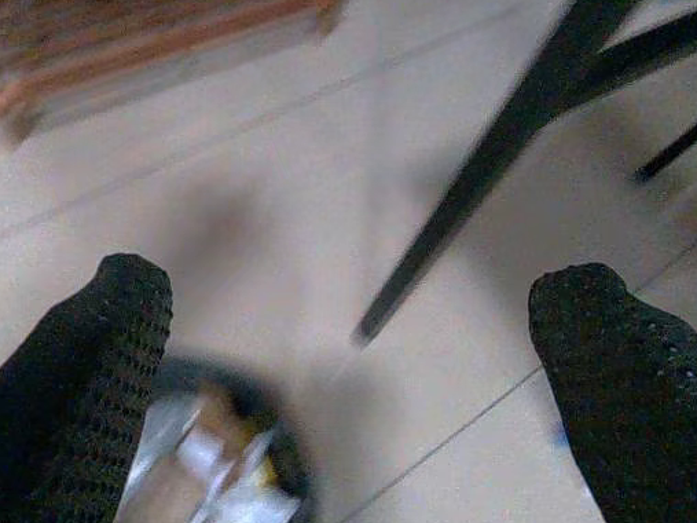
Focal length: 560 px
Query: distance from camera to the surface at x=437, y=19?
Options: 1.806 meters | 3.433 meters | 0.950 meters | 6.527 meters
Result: 0.950 meters
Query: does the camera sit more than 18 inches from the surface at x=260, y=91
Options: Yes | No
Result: Yes
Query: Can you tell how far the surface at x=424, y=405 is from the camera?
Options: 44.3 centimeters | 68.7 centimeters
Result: 68.7 centimeters
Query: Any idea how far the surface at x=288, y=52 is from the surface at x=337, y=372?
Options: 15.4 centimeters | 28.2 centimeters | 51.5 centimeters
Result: 51.5 centimeters
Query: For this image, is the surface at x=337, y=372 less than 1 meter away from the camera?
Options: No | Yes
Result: Yes
